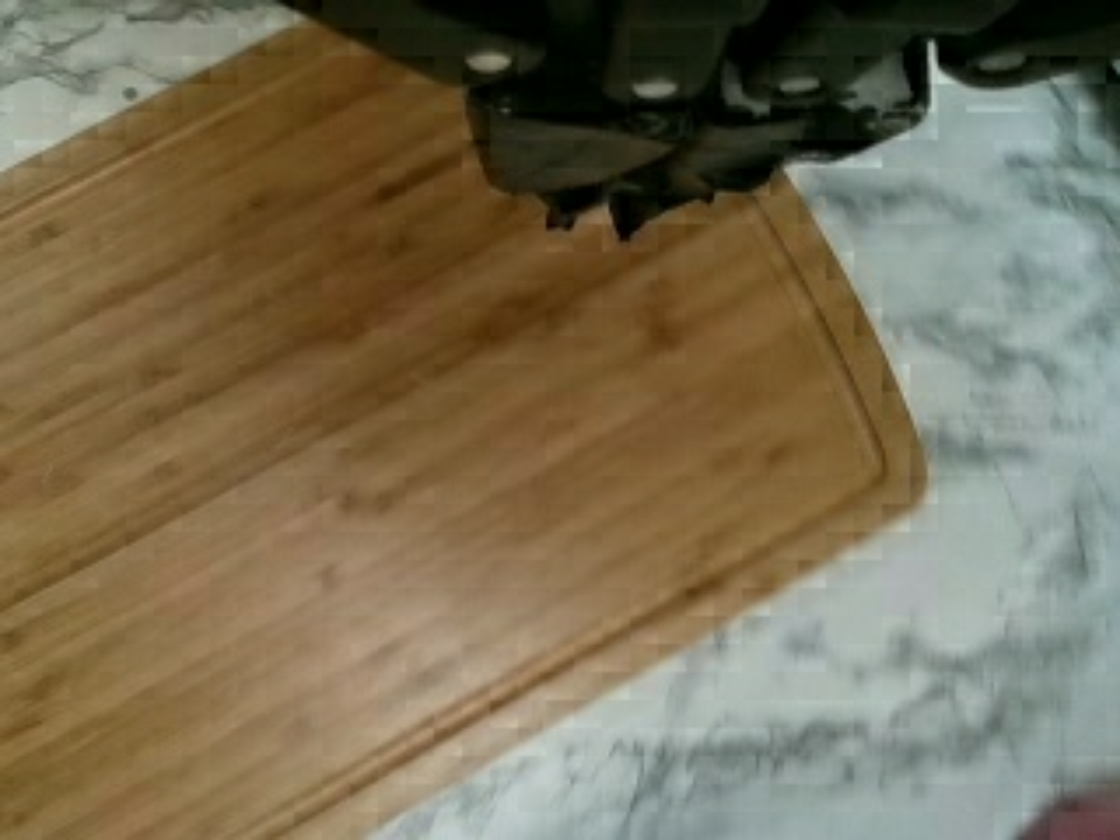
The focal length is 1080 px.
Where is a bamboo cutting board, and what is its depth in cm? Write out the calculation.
Location: (271, 463)
Edges: (144, 105), (474, 765)
Apparent size = √((474 - 144)² + (765 - 105)²) = 738 px
Actual size ≈ 29.7 cm
Depth = focal length × actual size / apparent size = 1080 × 29.7 / 738 = 43.5 cm
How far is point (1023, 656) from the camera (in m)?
0.428
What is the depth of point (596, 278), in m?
0.438
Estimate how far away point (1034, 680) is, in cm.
42.7
